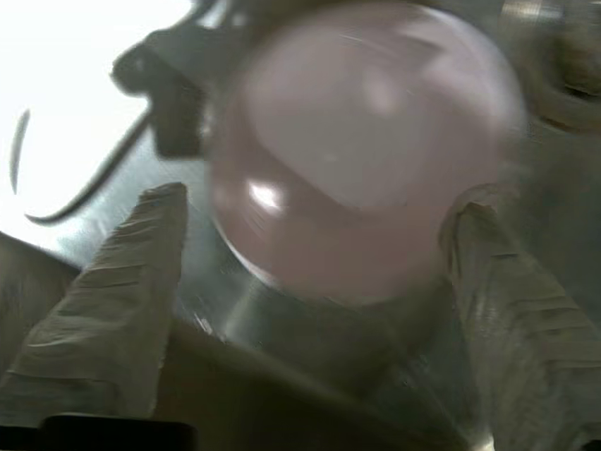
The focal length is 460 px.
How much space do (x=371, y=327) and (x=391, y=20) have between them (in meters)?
0.19

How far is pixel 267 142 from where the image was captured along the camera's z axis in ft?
0.69

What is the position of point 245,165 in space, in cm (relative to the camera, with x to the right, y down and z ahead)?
(-2.6, -2.8, 21.1)

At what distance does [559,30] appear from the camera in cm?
22.9

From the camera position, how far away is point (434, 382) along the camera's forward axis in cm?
33.5

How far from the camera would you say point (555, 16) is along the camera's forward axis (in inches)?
8.86

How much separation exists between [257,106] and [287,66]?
2.3cm

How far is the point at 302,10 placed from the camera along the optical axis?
0.20 m

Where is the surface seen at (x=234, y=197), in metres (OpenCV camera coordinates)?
(-0.032, -0.013, 0.216)

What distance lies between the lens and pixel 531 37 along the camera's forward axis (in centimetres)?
22.8

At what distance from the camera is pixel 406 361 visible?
321 millimetres

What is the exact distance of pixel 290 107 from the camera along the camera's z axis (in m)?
0.21
